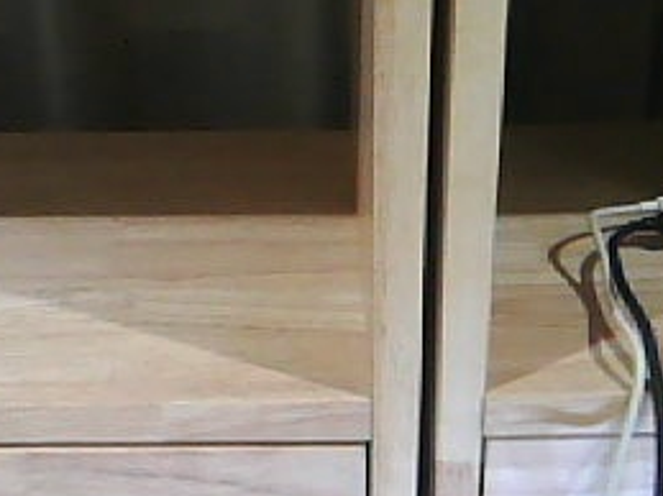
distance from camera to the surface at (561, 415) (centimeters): 46.1
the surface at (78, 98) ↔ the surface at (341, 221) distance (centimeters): 26.4
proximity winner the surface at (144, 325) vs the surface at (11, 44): surface at (144, 325)
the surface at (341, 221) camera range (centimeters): 60.5
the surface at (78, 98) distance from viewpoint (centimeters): 79.7
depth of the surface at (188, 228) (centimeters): 59.6
